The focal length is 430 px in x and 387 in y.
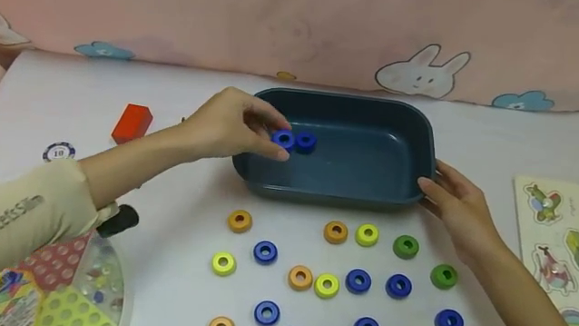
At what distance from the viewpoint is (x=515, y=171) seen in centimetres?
59.6

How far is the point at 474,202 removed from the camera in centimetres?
45.3

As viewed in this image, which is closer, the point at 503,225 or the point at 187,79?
the point at 503,225

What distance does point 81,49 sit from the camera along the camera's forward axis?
0.630 meters

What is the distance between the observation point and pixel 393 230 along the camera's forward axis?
1.780ft

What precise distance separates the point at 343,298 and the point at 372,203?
0.138m

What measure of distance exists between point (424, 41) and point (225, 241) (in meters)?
0.371

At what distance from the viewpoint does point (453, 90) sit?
2.063 ft

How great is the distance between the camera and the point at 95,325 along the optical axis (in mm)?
458

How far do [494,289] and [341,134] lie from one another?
0.922 feet

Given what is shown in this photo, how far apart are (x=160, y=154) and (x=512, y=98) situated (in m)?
0.524

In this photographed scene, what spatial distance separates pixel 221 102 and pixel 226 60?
0.239 meters

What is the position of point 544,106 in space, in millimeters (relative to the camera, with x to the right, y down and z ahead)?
(376, -92, 630)

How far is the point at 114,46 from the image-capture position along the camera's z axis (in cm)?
62.5

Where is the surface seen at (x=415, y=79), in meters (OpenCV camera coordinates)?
(0.176, -0.130, 0.594)

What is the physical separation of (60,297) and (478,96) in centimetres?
61.8

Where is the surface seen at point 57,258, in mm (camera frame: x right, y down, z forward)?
(-266, 120, 494)

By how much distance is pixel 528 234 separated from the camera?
54.7 centimetres

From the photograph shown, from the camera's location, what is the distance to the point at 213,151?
387 millimetres
